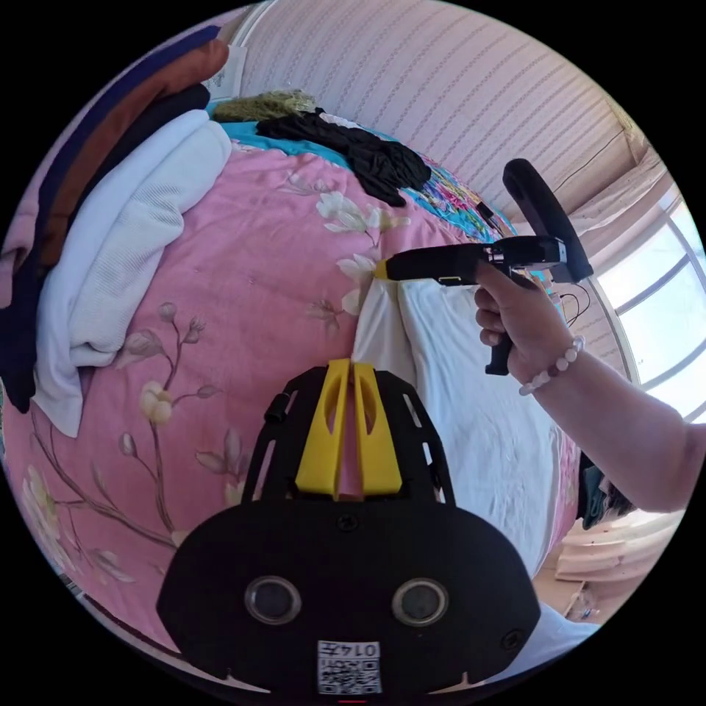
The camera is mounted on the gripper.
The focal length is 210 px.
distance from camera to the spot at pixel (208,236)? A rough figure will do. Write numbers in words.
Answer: Eighteen centimetres
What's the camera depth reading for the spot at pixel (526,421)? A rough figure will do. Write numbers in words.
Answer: Thirty-one centimetres
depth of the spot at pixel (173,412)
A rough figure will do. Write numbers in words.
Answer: Twelve centimetres
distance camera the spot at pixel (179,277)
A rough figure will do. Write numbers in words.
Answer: Fifteen centimetres
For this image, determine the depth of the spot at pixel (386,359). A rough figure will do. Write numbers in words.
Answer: Twenty-three centimetres
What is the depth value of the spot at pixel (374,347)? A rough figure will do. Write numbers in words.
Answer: Twenty-three centimetres
